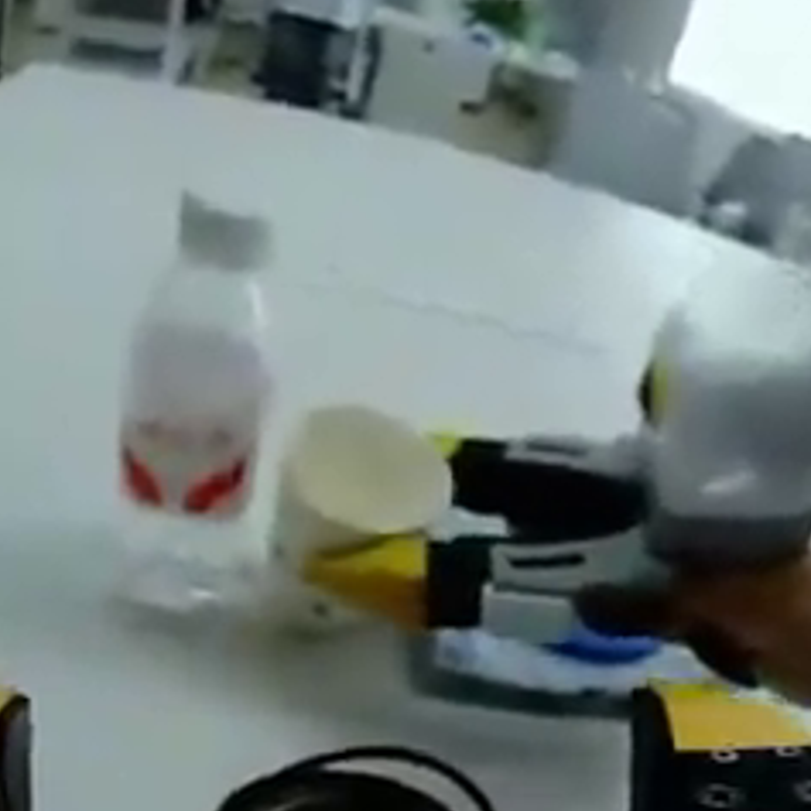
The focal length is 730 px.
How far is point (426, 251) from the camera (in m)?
0.698
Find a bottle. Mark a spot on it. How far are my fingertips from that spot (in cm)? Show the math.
Where the fingertips would meet: at (292, 674), depth ≈ 12.4 cm
Bottle: at (193, 402), depth ≈ 23.7 cm
Ahead = object depth − fingertip depth = 23.7 − 12.4 = 11.3 cm
Right of the fingertips ≈ -3.5 cm
Down from the fingertips ≈ -4.8 cm
Total distance = √(ahead² + right² + down²) = √(11.3² + (-3.5)² + (-4.8)²) = 12.8 cm
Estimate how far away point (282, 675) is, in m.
0.287
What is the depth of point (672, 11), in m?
3.727
